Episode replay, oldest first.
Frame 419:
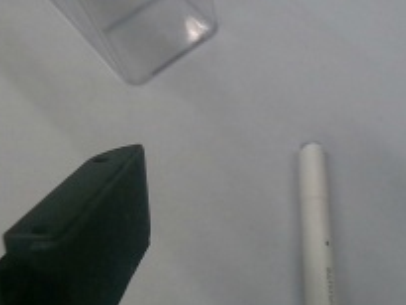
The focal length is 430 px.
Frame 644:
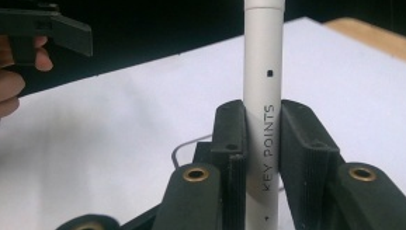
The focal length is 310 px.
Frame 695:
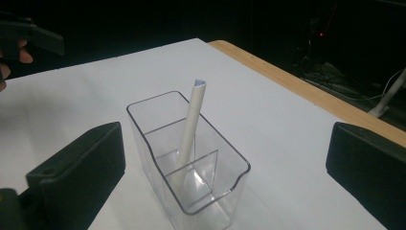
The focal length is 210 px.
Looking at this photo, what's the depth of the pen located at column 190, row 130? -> Approx. 8.3 in
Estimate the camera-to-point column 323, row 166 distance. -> Approx. 11.4 in
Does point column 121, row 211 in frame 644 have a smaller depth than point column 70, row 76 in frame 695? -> Yes
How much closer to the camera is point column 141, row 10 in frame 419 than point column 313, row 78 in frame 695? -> 67.0 in
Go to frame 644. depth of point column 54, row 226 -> Approx. 10.2 in
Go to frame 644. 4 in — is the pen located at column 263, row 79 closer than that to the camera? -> Yes
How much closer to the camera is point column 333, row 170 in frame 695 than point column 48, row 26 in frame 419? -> 6.7 in
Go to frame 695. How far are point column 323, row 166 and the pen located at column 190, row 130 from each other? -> Approx. 8.2 in
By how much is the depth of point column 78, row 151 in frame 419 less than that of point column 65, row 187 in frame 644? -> 2.9 in
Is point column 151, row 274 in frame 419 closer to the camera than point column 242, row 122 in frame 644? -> No
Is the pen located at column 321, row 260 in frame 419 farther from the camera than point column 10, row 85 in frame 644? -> No
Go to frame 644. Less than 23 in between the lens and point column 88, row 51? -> Yes
